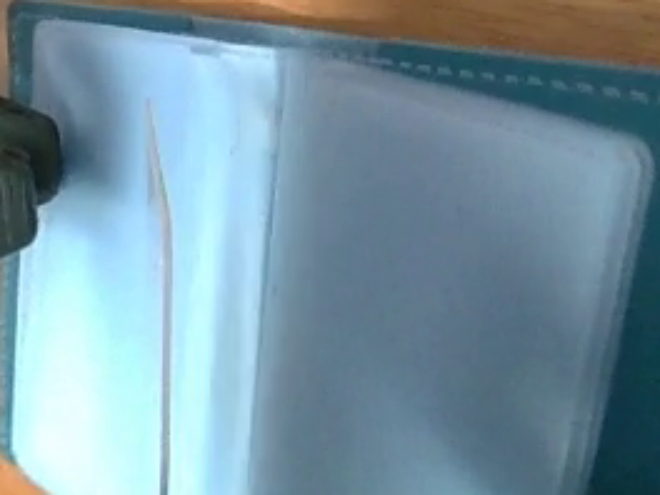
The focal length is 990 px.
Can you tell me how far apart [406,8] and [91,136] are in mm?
70

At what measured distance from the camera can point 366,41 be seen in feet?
0.450

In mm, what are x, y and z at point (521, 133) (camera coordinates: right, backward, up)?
(20, -108, 12)

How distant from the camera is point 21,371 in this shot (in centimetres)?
20.3

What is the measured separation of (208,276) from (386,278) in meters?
0.043

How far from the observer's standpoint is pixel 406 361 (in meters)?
0.123

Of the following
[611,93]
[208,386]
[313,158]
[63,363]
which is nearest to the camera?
[611,93]

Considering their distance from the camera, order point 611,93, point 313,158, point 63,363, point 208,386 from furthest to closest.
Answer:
point 63,363 > point 208,386 > point 313,158 > point 611,93

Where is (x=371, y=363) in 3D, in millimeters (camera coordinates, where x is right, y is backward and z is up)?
(5, -128, -15)

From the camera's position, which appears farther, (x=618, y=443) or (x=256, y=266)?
(x=256, y=266)

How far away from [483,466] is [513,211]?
2.8 centimetres

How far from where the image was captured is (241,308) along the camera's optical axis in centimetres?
15.5

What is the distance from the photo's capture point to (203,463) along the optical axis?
167 millimetres

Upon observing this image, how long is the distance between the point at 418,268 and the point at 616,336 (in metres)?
0.025

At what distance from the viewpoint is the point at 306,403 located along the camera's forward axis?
5.53 inches

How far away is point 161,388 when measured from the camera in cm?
16.9

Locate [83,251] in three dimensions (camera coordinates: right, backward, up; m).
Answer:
(-0.047, -0.182, -0.001)

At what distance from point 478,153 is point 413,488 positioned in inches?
1.61

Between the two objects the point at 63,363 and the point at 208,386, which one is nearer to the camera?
the point at 208,386

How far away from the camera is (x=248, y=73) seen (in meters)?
0.148

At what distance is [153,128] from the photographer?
16.5cm

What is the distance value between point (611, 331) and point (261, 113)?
64 millimetres
